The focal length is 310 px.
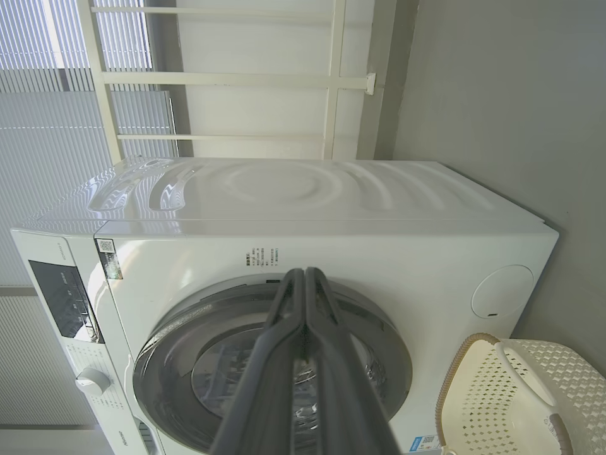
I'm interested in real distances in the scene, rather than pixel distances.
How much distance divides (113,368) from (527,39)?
89.3 centimetres

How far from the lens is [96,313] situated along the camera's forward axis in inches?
16.52

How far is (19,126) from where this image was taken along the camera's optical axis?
1.076 meters

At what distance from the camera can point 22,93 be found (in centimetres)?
103.6

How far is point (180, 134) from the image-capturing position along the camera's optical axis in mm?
1097

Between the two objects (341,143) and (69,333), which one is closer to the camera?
(69,333)

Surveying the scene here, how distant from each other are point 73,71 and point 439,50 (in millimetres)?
1181

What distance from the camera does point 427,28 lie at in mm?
914

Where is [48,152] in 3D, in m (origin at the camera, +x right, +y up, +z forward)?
(-0.963, 0.283, 1.125)

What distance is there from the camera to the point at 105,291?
408 millimetres

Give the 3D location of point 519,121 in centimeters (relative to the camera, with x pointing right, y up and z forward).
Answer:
(40.1, 19.7, 57.6)

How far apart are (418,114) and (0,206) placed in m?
1.620

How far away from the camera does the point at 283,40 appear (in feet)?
3.426

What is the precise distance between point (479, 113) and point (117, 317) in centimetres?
80.0

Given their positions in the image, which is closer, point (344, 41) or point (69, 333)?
point (69, 333)

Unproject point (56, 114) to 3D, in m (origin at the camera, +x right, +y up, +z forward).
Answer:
(-0.892, 0.409, 1.076)

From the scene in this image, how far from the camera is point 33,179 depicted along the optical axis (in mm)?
1158

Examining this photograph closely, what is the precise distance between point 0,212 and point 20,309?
1.795 ft

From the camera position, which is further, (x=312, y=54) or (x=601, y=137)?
(x=312, y=54)

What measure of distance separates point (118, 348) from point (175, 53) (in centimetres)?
97.1

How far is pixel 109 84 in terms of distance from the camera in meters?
0.976
